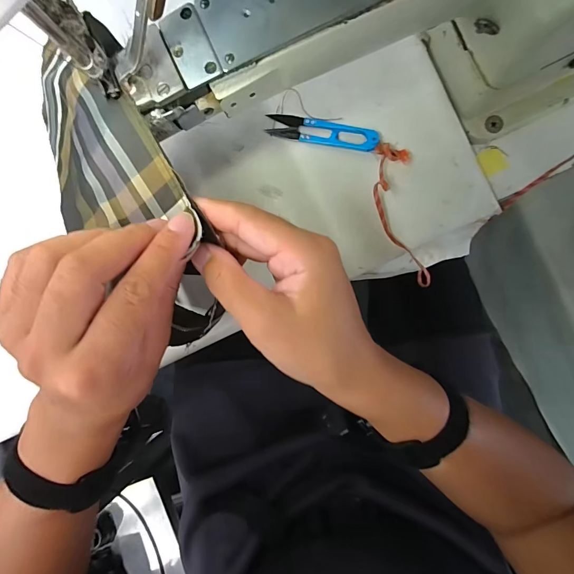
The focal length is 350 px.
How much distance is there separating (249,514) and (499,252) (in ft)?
1.848

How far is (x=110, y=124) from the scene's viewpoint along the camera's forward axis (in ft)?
0.619

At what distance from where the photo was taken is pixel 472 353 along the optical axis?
1.468 ft

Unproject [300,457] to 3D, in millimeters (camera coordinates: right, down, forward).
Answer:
(16, 201, 406)

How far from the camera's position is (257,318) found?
0.608 ft

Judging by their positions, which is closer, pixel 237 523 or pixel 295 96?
pixel 295 96

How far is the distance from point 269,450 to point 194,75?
0.385 meters

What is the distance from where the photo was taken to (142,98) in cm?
18.9

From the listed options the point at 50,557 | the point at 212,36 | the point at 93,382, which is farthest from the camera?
the point at 50,557

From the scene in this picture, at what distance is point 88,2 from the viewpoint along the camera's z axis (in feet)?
1.146

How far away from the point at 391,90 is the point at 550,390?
0.673 m

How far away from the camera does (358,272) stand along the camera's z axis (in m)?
0.311

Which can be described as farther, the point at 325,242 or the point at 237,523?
the point at 237,523

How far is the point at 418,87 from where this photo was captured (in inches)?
11.67

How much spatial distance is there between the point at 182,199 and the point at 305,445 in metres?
0.330

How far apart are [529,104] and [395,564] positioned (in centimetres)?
44.3

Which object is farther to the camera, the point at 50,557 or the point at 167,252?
the point at 50,557

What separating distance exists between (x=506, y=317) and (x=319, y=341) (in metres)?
0.658

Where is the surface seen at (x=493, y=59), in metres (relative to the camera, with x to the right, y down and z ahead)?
(0.145, -0.160, 0.243)

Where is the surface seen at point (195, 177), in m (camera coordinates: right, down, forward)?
(-0.086, -0.104, 0.328)

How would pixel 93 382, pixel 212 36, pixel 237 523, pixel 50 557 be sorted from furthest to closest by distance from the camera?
pixel 237 523
pixel 50 557
pixel 212 36
pixel 93 382

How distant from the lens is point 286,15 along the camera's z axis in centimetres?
18.2

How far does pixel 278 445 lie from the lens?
41.4cm
